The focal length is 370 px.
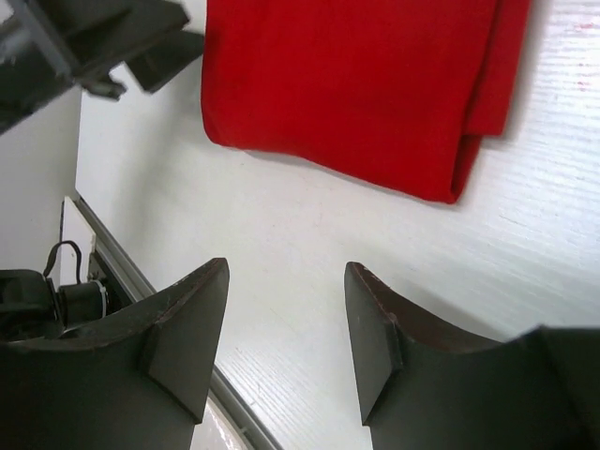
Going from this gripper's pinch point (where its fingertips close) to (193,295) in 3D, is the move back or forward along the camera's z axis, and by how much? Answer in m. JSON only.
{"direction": "back", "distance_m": 0.043}

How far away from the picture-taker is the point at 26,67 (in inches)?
10.64

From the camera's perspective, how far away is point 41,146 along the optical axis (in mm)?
670

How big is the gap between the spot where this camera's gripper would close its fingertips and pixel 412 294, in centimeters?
8.2

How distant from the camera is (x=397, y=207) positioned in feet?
0.654

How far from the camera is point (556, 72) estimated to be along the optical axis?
146 millimetres

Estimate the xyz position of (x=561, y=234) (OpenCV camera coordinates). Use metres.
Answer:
(0.105, 0.002, 0.146)

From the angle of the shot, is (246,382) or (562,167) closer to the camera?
(562,167)

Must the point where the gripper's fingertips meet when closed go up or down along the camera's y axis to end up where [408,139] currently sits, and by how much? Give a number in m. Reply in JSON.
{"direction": "up", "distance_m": 0.062}

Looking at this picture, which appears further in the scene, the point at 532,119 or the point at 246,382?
the point at 246,382

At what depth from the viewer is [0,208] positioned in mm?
689

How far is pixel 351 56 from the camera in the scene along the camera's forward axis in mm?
207

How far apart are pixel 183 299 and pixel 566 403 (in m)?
0.088

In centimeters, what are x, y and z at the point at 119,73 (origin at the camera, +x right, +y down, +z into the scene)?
(-24.6, -21.4, 49.5)

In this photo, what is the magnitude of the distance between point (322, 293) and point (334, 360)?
0.043m

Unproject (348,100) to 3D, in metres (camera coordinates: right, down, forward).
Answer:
(0.027, -0.074, 0.208)

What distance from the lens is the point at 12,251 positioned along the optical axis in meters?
0.735

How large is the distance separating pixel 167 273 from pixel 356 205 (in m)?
0.272

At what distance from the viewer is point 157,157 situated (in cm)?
41.9

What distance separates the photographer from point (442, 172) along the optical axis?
0.556ft

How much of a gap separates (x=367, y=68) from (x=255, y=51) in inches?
4.33

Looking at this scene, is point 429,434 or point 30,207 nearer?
point 429,434

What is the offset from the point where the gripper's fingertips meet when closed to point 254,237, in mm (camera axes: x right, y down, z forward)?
(-30, -11, 143)

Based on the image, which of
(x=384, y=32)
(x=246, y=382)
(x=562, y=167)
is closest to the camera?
(x=562, y=167)

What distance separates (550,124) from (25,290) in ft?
1.835

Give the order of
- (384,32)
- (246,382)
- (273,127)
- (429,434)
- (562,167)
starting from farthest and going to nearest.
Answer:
(246,382)
(273,127)
(384,32)
(562,167)
(429,434)

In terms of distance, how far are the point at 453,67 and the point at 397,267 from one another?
102 millimetres
